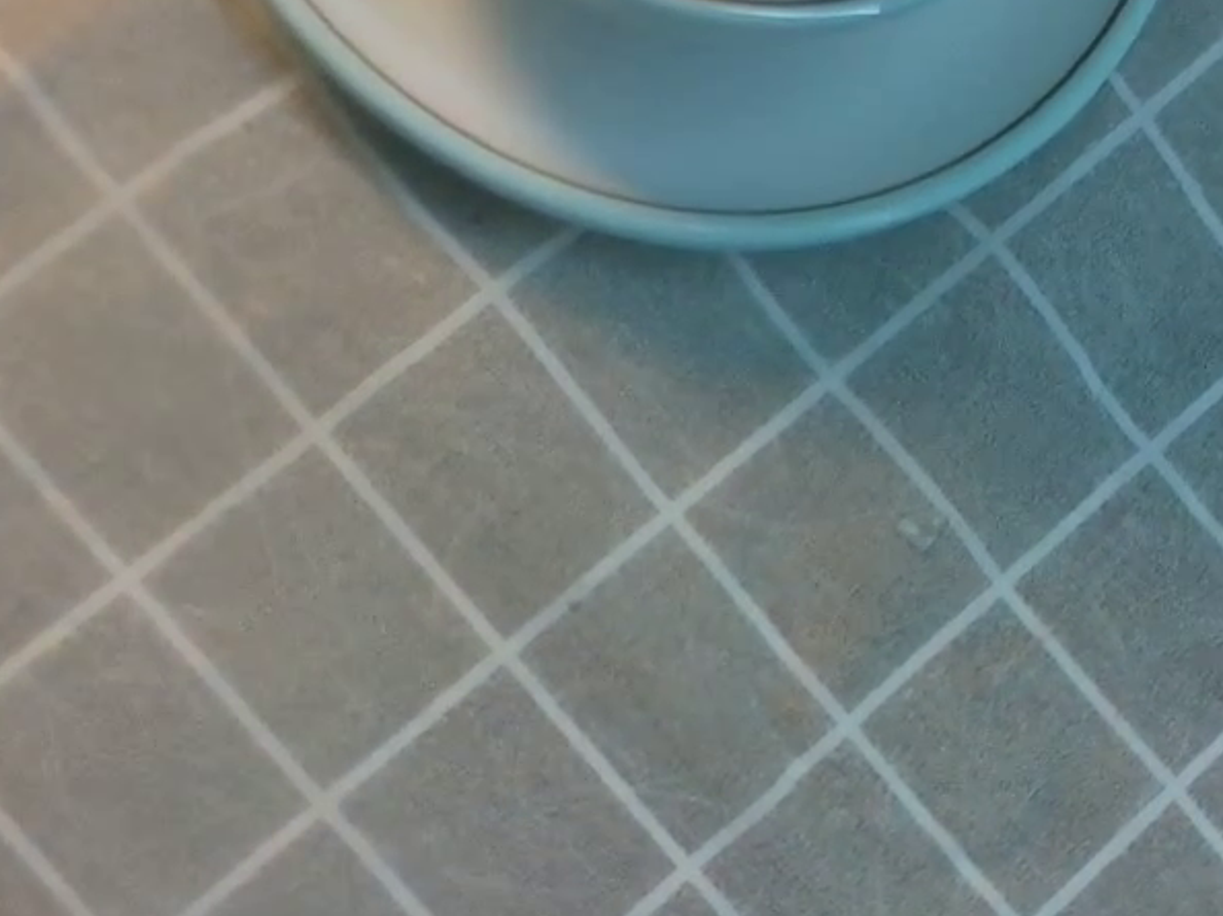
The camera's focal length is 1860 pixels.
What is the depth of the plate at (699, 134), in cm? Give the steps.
Actual size ≈ 13.7 cm
Opposite edges: (318, 61), (1114, 61)
Size in pixels = 1114 - 318 = 796 px
Distance from the camera = focal length × actual size / size in pixels = 1860 × 13.7 / 796 = 32.0 cm
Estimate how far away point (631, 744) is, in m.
0.318
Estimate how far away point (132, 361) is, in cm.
30.6
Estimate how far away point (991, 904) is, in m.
0.329
